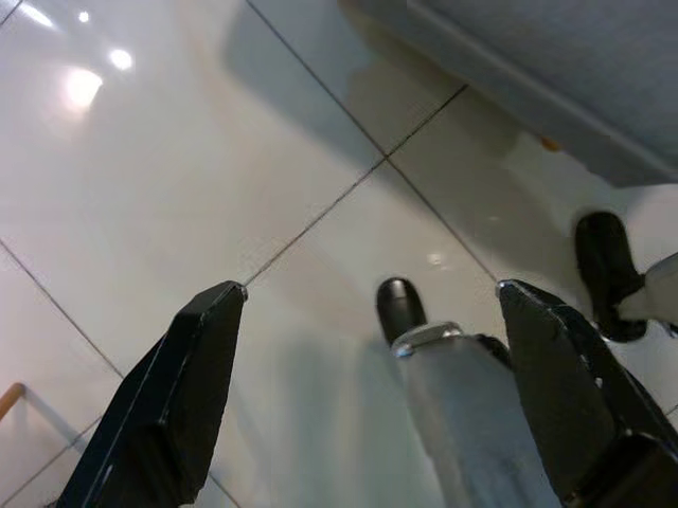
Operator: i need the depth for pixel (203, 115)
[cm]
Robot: Roughly 64.4 cm from the viewpoint.
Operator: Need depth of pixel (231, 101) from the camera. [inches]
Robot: Roughly 25.1 in from the viewpoint.
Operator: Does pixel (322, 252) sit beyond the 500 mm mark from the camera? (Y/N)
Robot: Y
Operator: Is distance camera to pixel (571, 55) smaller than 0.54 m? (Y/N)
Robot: Y
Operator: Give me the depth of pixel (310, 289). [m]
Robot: Pixel (310, 289) sits about 0.655 m away.
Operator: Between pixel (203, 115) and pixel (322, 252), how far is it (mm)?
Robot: Roughly 269 mm in a straight line.
